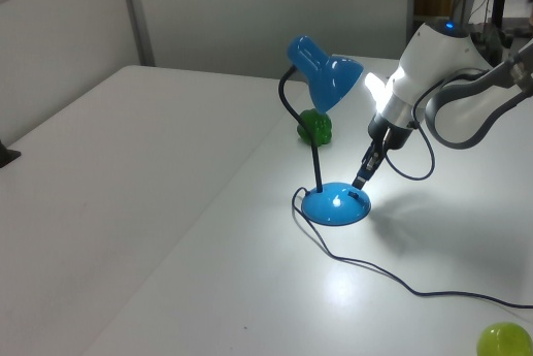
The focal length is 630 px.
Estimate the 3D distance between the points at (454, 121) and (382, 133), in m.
0.188
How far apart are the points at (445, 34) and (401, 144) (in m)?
0.220
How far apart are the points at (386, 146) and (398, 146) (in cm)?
2.3
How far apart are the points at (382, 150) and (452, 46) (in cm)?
22.4
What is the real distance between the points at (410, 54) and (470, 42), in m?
0.095
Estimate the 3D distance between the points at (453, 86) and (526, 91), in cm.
11.0
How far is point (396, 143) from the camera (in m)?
1.112
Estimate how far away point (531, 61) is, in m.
0.878
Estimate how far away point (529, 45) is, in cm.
88.3
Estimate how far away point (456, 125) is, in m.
0.939
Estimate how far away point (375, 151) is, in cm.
112.5
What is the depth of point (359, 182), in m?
1.204
